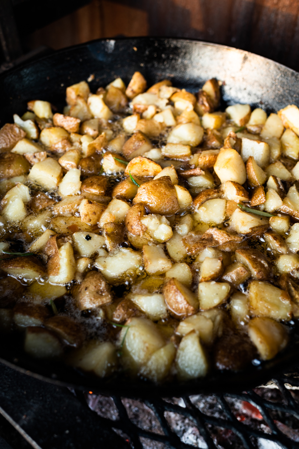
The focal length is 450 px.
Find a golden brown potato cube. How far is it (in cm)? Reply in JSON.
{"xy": [191, 358], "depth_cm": 26.4}
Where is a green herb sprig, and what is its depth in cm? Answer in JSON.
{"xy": [255, 211], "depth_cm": 34.9}
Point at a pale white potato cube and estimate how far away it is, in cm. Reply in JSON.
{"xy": [140, 342], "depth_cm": 27.2}
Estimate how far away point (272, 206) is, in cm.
35.5
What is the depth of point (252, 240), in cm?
34.2
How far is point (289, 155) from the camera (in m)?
0.41
